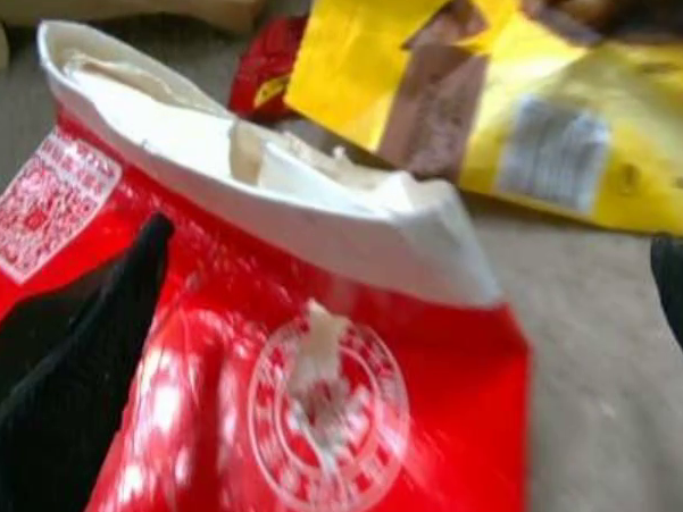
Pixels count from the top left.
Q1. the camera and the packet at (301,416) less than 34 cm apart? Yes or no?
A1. Yes.

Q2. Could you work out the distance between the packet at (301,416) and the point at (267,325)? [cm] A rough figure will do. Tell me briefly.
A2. The distance separating the packet at (301,416) and the point at (267,325) is roughly 2 cm.

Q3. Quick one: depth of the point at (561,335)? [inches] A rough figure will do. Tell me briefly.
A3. From the lens, the point at (561,335) is about 7 in away.

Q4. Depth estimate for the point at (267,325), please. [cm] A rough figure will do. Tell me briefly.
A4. The distance between the lens and the point at (267,325) is 16 cm.

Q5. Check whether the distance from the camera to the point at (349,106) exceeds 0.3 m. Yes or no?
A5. No.

